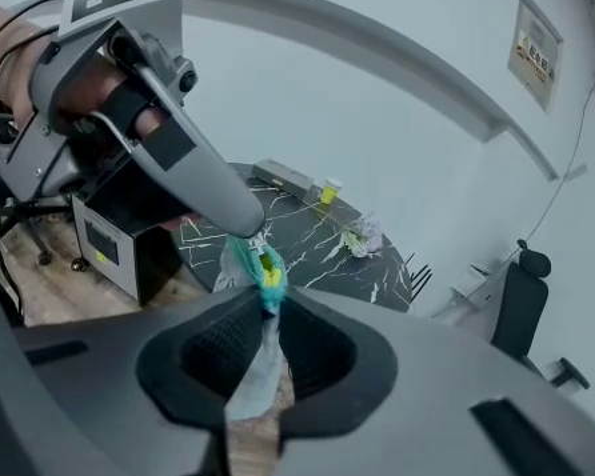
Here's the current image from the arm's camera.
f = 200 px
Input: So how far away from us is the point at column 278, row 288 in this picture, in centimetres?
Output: 10.7 cm
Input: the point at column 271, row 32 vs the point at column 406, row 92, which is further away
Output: The point at column 406, row 92
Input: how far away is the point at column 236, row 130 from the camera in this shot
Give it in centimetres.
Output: 84.9 cm
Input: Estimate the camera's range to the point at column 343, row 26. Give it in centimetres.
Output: 56.7 cm
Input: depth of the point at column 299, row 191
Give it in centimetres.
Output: 74.4 cm
